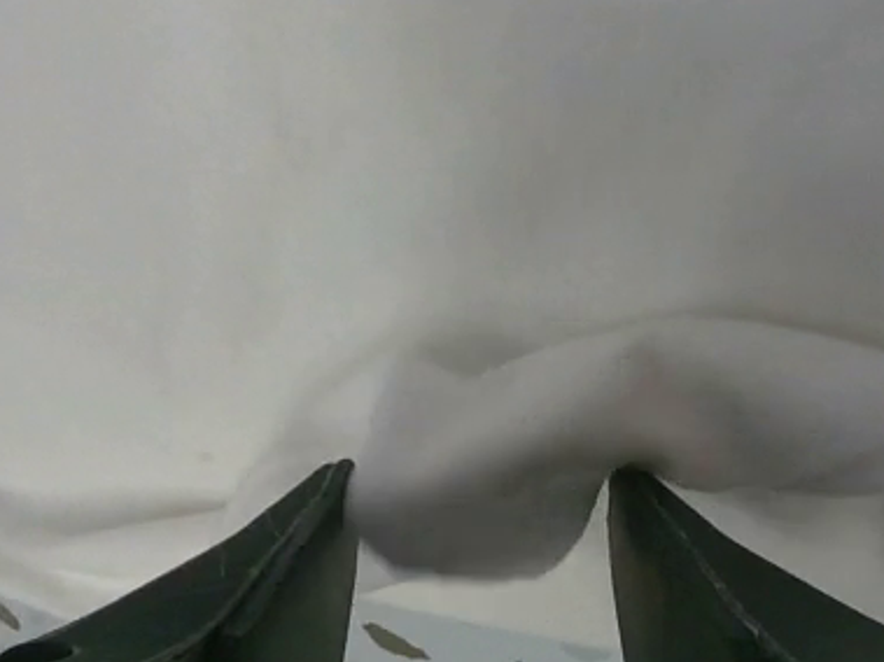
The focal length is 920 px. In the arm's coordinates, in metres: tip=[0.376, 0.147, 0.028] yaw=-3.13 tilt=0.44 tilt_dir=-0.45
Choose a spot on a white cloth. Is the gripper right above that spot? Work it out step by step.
White cloth: at (178, 138)
Spot straight below the gripper: (494, 460)
Offset right in the picture ≈ -0.068 m
Offset up in the picture ≈ 0.039 m
Picture right, in the arm's axes = (cos(yaw), sin(yaw)) = (cos(-3.13), sin(-3.13)) = (-1.000, -0.012)
Picture up, in the arm's axes = (-sin(yaw), cos(yaw)) = (0.012, -1.000)
Move = offset right · picture right + offset up · picture up = -0.068 · (-1.000, -0.012) + 0.039 · (0.012, -1.000) = (0.068, -0.038) m
Target = tip + move = (0.376, 0.147) + (0.068, -0.038) = (0.444, 0.109) m
Length of the move = √(0.068² + (-0.038)²) = 0.078 m
Lined up (within 0.02 m)? 0.078 ≥ 0.02, so no
